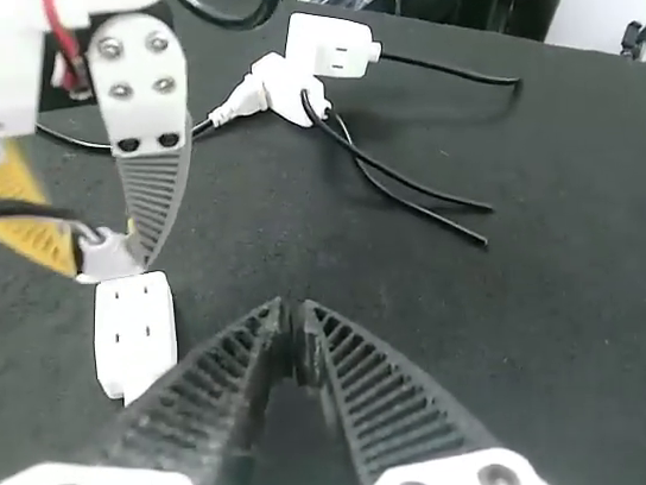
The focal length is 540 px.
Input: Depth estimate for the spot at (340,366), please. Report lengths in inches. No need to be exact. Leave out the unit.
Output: 4
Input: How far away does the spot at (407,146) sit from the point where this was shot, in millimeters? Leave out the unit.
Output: 308
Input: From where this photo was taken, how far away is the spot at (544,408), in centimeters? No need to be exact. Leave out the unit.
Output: 22
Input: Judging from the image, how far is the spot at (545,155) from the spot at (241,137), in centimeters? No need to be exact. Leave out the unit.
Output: 17
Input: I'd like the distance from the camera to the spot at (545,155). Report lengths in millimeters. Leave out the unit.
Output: 303
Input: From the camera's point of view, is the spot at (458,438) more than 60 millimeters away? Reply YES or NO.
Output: YES
